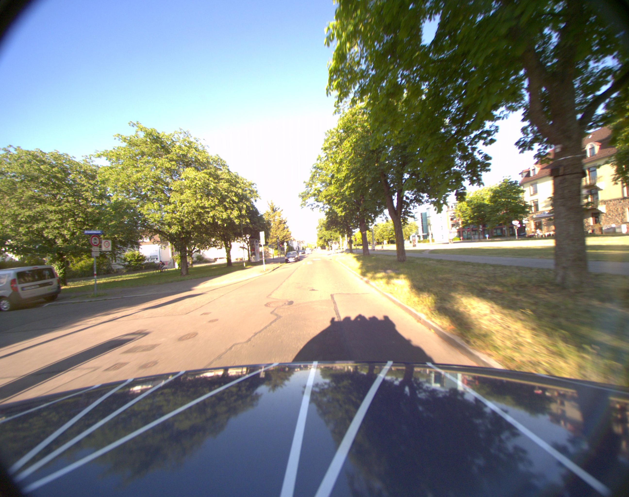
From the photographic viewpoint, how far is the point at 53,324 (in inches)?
261

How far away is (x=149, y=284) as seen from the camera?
14441 mm

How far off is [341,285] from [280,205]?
6204cm

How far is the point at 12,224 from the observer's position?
566 inches

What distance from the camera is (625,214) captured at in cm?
3084

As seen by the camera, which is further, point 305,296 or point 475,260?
point 475,260

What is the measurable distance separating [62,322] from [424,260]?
53.4ft

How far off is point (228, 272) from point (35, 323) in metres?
12.6

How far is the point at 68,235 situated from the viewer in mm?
16140

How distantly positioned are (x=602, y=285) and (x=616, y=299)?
169cm

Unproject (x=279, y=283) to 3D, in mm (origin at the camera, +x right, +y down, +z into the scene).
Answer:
(-1812, 1616, 11100)

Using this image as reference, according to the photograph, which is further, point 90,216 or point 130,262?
point 130,262

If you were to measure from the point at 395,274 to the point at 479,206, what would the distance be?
40834 mm

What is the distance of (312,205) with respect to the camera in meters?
27.9

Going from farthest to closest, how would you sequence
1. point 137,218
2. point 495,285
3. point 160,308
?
point 137,218 → point 160,308 → point 495,285

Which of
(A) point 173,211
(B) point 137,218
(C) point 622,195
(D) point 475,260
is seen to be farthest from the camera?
(C) point 622,195

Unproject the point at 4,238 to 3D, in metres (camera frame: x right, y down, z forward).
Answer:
(-18.73, -0.75, 13.28)

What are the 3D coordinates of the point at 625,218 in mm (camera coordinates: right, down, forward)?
(43305, -4481, 30877)

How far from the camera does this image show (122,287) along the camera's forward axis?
14003 millimetres

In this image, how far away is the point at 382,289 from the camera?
7.62 metres

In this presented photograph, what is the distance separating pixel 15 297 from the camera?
31.5 feet

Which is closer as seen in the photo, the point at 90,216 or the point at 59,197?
the point at 90,216

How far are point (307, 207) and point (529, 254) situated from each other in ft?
65.3
